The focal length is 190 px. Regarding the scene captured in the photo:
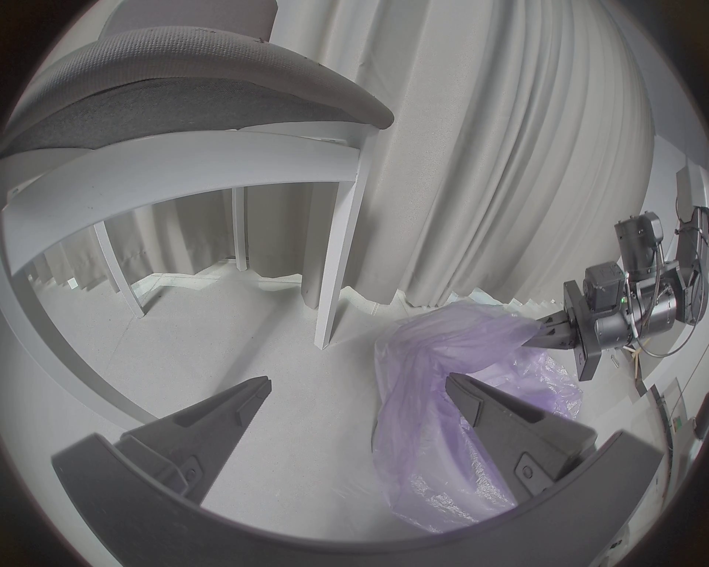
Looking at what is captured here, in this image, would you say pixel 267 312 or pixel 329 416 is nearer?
pixel 329 416

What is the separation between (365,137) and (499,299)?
0.88 meters

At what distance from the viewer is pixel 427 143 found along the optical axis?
1.070 feet

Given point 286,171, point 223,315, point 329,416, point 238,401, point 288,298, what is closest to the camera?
point 238,401

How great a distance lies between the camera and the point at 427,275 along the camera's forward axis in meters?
0.53

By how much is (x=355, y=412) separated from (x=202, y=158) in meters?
0.42

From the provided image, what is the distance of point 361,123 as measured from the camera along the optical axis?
0.17 metres

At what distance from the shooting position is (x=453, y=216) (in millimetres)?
424

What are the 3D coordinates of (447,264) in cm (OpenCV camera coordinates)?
(24.9, -5.5, 49.3)

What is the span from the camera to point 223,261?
576mm

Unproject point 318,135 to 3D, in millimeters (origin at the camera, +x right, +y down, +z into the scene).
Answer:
(-47, -190, 205)

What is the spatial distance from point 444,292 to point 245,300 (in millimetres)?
591

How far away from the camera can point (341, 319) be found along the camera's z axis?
52.3 cm

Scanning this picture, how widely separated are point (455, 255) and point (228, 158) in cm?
52.2

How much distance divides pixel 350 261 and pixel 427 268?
0.709 feet

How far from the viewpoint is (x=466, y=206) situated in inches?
15.54

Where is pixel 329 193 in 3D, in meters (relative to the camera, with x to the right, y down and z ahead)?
(-0.047, -0.168, 0.335)

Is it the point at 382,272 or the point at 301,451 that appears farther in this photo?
the point at 382,272

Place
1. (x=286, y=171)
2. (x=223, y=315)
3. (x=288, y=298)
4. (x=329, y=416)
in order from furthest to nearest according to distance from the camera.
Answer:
1. (x=288, y=298)
2. (x=223, y=315)
3. (x=329, y=416)
4. (x=286, y=171)

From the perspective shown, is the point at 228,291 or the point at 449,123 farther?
the point at 228,291

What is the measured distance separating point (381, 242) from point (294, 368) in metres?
0.36

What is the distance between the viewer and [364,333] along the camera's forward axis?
0.50m

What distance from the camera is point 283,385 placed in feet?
1.13
